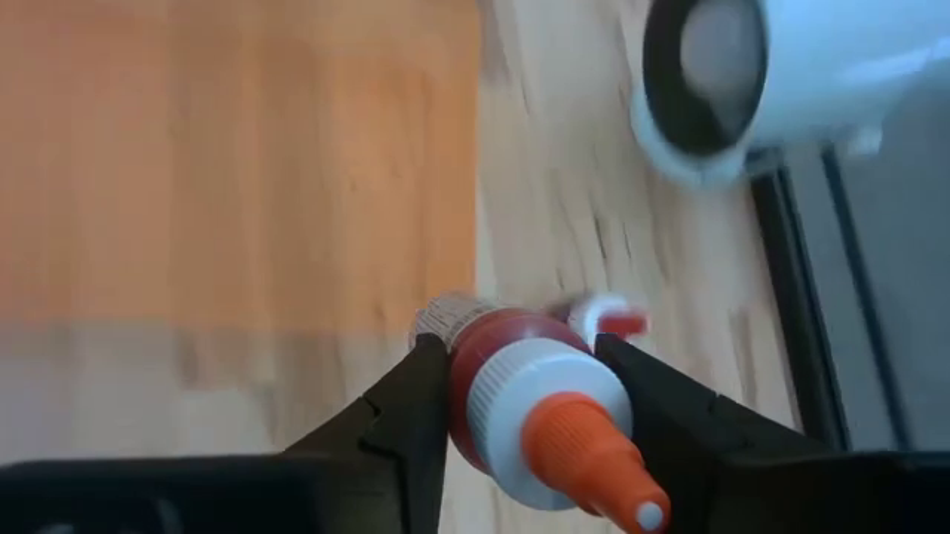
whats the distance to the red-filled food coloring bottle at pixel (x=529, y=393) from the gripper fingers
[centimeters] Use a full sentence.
The straight-line distance between the gripper tips and the red-filled food coloring bottle at pixel (x=529, y=393) is 2.9 centimeters.

